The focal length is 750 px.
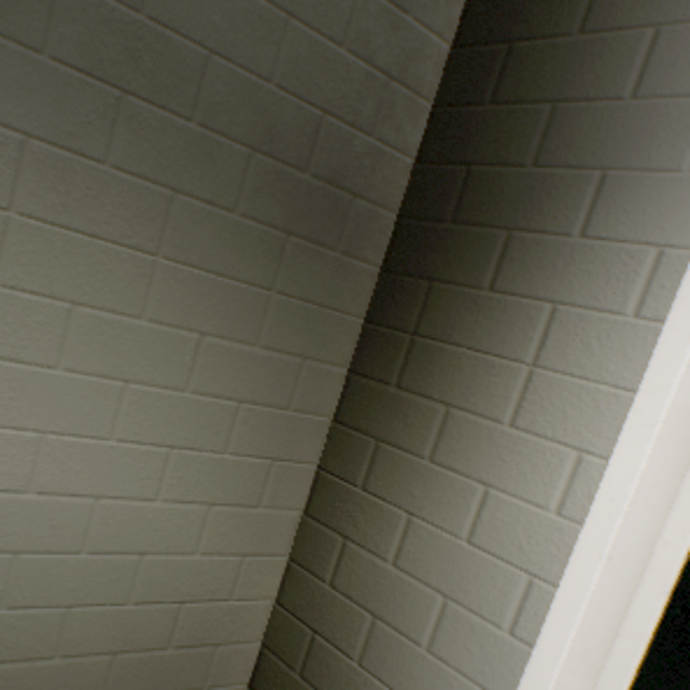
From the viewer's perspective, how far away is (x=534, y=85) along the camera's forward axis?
226 cm

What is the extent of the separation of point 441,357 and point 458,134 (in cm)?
66

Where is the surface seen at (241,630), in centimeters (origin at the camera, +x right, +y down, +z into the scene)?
(-35, 98, 242)

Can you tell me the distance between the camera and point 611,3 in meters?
2.17

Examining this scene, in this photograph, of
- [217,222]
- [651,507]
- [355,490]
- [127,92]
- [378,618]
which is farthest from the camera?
[355,490]

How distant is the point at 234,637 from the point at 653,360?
1513 mm

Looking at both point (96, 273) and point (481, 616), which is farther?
point (481, 616)

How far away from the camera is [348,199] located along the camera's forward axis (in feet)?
7.66

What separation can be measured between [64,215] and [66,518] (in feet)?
2.57

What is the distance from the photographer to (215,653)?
2364mm

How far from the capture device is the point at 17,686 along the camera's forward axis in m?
1.85

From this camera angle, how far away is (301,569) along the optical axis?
2.45m

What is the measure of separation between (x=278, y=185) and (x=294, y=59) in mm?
311

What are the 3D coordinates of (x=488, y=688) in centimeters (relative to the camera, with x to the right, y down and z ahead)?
(37, 91, 195)

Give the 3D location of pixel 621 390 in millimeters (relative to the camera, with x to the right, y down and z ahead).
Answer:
(628, 125, 1921)

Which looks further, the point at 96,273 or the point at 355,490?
the point at 355,490

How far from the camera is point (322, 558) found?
2.40m

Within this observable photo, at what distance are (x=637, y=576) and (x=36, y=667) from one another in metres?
1.60

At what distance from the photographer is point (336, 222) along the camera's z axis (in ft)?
7.62

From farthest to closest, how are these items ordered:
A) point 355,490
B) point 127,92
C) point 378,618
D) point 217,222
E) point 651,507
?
point 355,490 → point 378,618 → point 217,222 → point 651,507 → point 127,92

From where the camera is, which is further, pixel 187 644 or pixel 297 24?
pixel 187 644

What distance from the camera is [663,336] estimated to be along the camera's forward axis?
1.87 meters

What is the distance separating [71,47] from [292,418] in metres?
1.22
